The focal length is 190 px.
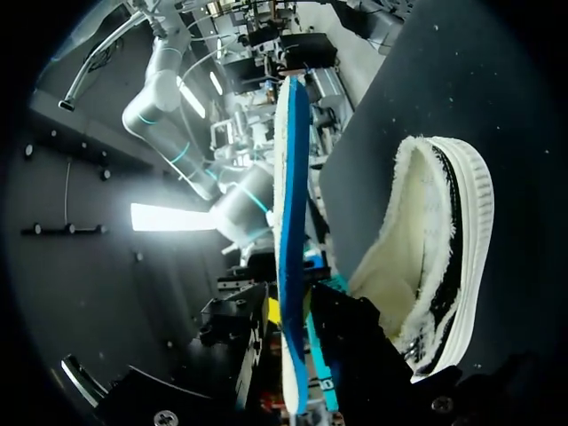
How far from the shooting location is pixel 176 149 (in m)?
0.487

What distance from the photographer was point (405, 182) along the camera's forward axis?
0.131 meters

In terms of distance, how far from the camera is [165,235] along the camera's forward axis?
2.865m

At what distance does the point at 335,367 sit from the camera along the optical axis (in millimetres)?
55

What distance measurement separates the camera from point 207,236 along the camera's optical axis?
14.543 ft

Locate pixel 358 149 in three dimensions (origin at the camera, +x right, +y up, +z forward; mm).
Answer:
(119, 119, 294)

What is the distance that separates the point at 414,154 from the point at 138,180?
308.3 cm

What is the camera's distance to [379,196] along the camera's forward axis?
26.3cm

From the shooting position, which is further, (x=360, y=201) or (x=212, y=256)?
(x=212, y=256)

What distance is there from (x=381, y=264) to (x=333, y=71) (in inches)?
84.28

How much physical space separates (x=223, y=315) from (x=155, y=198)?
3.256 m

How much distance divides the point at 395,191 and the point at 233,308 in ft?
0.478

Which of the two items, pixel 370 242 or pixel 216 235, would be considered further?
pixel 216 235

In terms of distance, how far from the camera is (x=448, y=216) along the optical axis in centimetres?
7.9

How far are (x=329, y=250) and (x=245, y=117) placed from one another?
1501 mm

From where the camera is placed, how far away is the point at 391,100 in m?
0.156

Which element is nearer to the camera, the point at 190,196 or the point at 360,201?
the point at 360,201

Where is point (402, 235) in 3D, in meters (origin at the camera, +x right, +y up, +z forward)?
(0.102, -0.015, 0.146)

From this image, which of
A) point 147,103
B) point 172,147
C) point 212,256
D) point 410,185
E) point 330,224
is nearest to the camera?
point 410,185

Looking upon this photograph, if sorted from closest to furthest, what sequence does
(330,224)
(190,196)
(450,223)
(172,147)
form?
(450,223)
(172,147)
(330,224)
(190,196)

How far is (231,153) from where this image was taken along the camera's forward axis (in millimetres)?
1368

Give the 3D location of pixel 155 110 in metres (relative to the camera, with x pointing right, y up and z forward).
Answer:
(-0.356, 0.289, 0.343)

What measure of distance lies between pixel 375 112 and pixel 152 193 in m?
3.199
